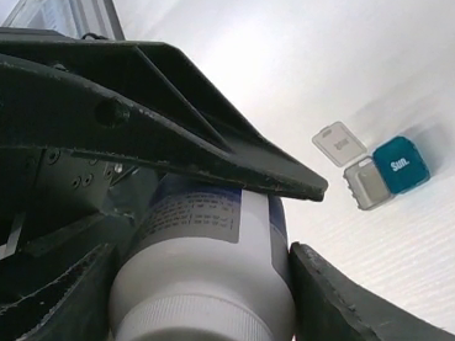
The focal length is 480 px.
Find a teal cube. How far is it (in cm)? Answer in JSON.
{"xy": [401, 164], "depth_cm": 36.2}
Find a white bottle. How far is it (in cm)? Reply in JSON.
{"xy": [197, 320], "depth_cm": 10.0}
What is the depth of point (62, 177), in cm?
17.1
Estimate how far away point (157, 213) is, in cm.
13.8
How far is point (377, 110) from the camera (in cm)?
39.8
